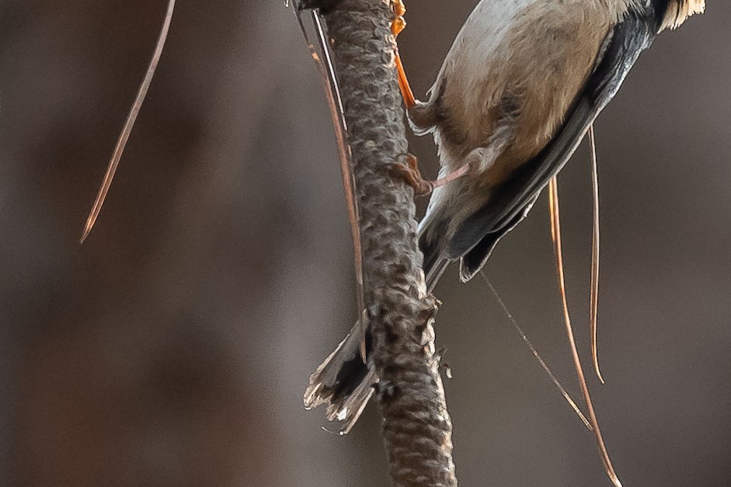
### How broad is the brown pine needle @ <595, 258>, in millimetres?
1 mm

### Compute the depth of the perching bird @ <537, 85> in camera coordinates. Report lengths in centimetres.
24.0 cm

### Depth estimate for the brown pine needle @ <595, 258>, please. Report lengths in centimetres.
21.2 cm

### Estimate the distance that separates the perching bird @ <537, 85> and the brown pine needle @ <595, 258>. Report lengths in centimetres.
4.0 cm

